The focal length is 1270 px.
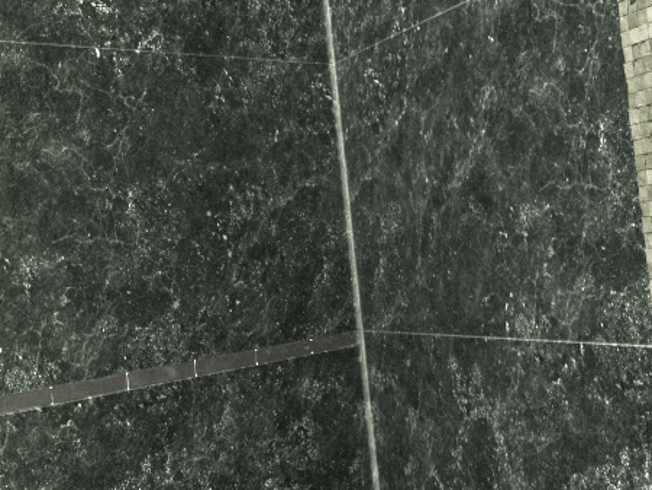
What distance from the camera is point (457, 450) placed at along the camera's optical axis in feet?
7.33

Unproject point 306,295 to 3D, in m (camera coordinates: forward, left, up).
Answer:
(2.50, 0.04, -0.10)

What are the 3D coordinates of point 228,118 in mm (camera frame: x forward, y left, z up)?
(2386, 178, 236)

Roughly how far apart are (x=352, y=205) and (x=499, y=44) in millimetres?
708

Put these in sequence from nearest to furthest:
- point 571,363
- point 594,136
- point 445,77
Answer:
point 594,136 → point 571,363 → point 445,77

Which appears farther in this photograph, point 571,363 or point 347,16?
point 347,16

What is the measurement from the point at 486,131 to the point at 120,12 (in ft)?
2.22

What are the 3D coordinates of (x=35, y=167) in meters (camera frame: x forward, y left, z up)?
(2.08, 0.46, 0.12)

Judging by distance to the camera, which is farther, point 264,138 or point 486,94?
point 264,138

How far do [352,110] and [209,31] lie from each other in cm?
34

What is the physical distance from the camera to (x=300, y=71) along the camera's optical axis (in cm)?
254

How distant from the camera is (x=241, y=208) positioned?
2.39 m

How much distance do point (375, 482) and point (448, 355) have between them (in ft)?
1.60

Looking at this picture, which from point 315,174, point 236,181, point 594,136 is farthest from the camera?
point 315,174

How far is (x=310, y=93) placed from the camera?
2.55 metres

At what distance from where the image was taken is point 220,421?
232 centimetres

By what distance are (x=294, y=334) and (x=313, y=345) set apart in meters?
0.06

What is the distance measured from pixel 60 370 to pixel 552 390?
30.9 inches

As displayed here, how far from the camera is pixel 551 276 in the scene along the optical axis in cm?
187

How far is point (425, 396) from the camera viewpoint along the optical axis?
7.67 feet

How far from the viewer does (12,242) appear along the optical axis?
2.04 m

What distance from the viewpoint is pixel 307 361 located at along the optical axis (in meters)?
2.49

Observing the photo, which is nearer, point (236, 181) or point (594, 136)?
point (594, 136)
